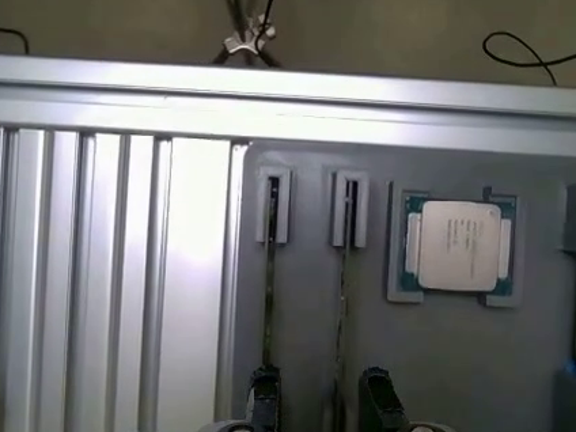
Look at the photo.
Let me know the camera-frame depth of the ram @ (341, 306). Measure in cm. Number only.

26.1

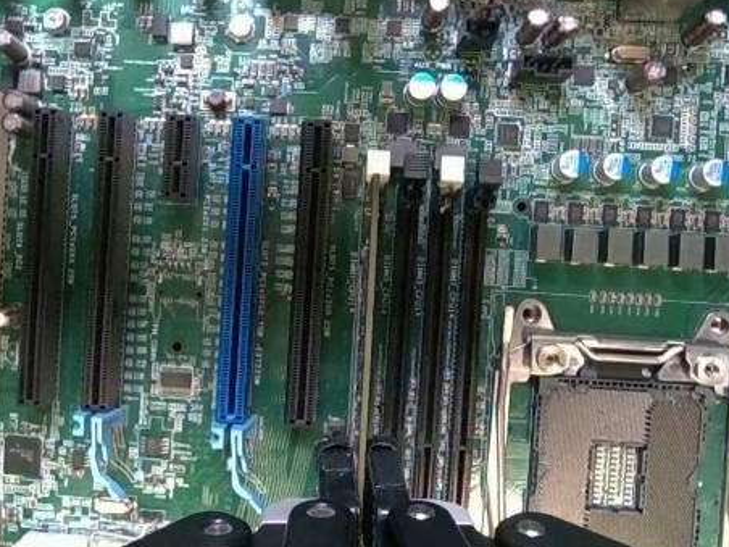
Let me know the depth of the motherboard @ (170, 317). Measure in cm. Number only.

19.1

